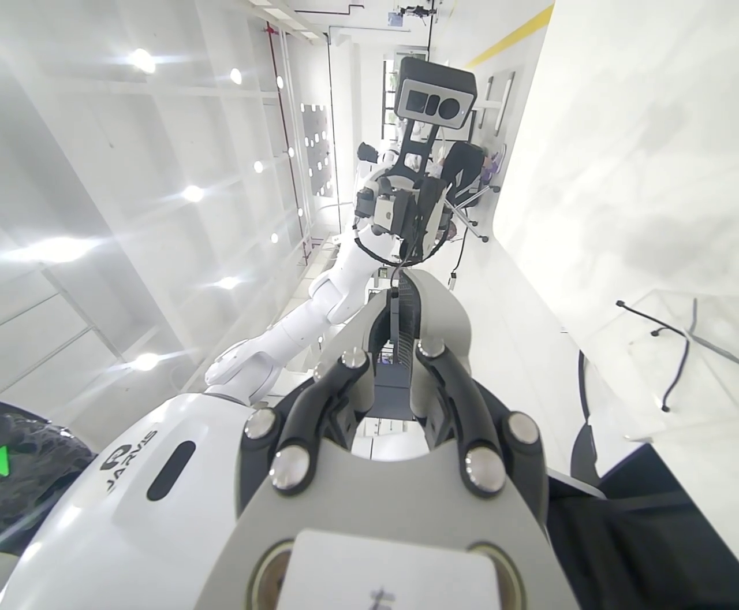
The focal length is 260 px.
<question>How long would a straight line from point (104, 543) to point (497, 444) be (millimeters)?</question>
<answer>approx 478 millimeters</answer>
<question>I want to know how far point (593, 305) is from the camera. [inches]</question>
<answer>Maybe 12.1 inches.</answer>
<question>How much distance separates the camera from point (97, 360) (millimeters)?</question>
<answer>Depth: 3578 millimeters.</answer>
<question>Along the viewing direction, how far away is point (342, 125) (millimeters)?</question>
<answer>6222 millimeters from the camera.</answer>
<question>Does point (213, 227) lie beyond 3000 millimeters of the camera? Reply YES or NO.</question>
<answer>YES</answer>
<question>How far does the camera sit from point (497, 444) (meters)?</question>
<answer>That's 0.063 meters.</answer>
